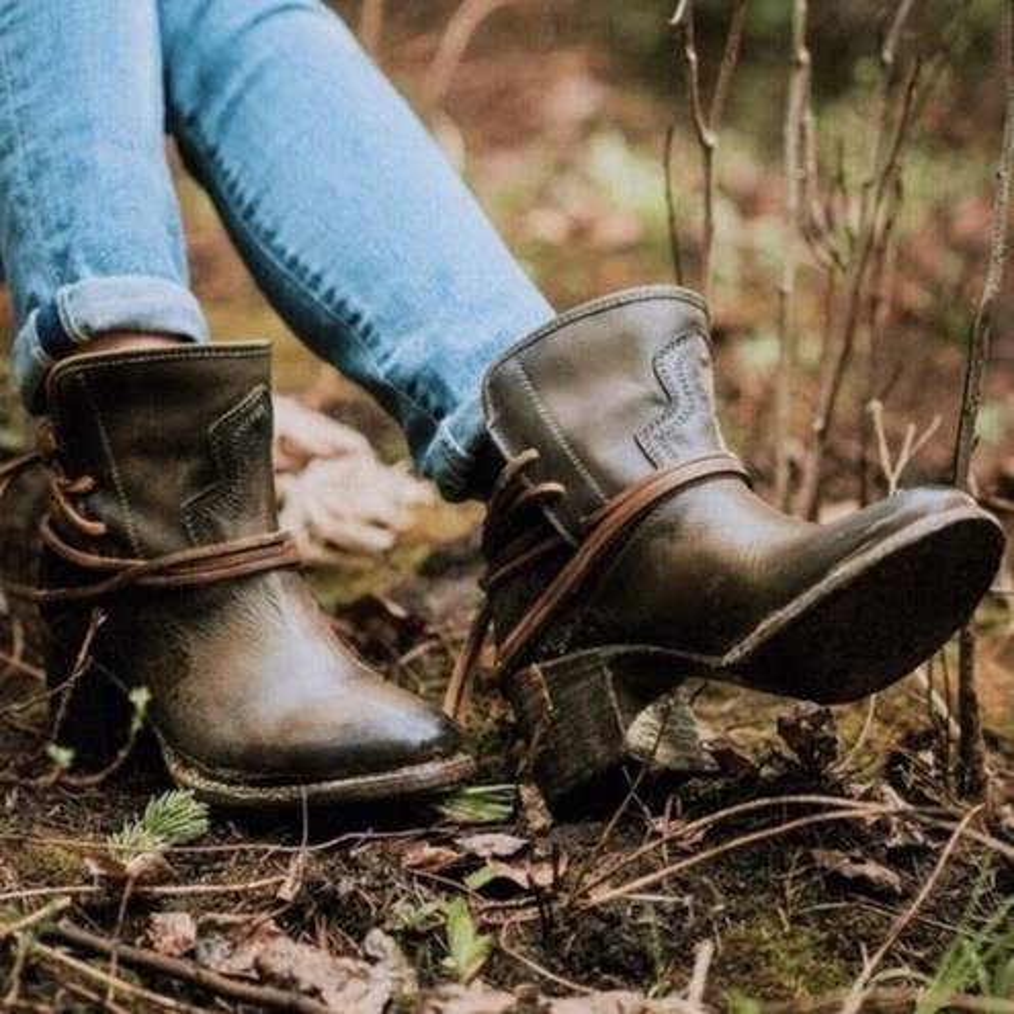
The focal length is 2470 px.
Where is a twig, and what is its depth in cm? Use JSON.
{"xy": [855, 302], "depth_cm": 154.6}
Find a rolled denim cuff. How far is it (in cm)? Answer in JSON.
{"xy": [97, 320], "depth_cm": 127.8}
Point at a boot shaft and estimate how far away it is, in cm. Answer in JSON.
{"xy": [607, 396], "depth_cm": 125.2}
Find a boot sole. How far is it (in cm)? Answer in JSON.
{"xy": [769, 656], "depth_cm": 117.2}
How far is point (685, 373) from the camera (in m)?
1.264
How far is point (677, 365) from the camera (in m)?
1.263
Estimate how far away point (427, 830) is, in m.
1.245
